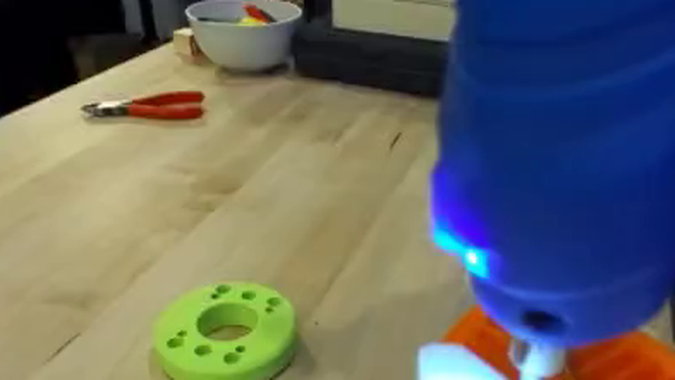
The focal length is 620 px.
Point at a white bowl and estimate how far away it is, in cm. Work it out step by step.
Pixel: (249, 49)
Edges: (193, 31), (291, 36)
Span in the image = sqrt((291 - 193)^2 + (36 - 31)^2) = 98 px
Real span ≈ 12.3 cm
Distance from the camera = focal length * real span / span in the image = 620 * 12.3 / 98 = 77.8 cm
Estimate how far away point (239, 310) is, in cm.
41.3
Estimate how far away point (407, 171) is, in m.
0.63
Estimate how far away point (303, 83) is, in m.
0.82
